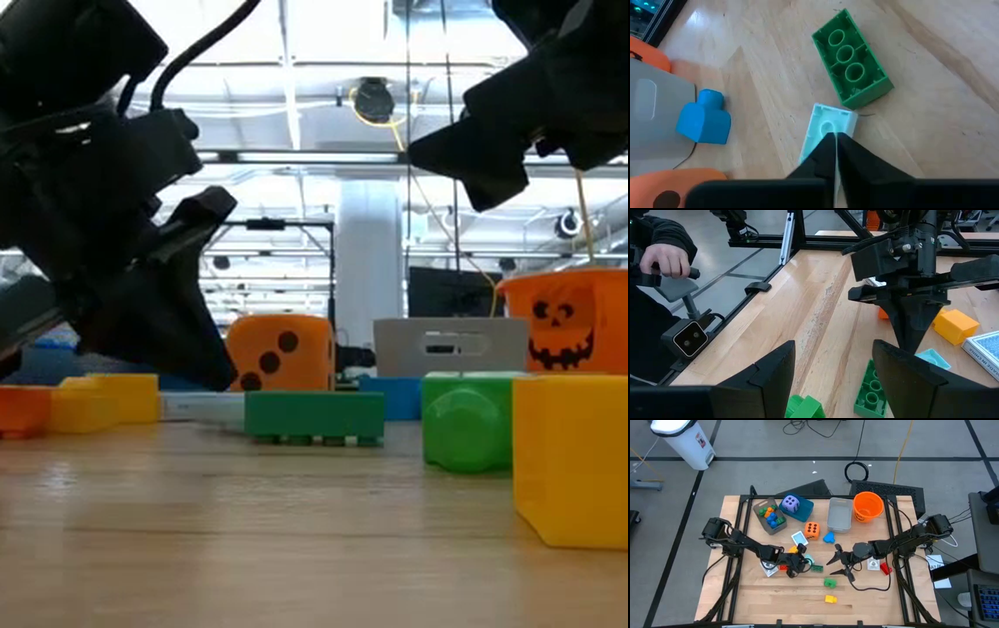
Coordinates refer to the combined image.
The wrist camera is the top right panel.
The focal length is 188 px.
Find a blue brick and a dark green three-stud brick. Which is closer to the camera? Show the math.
Blue brick: pixel (703, 117), depth ≈ 19.5 cm
Dark green three-stud brick: pixel (852, 59), depth ≈ 12.0 cm
Compare the depths: 12.0 < 19.5
Closer: dark green three-stud brick
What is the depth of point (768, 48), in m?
0.210
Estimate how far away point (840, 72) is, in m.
0.129
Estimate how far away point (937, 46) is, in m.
0.114
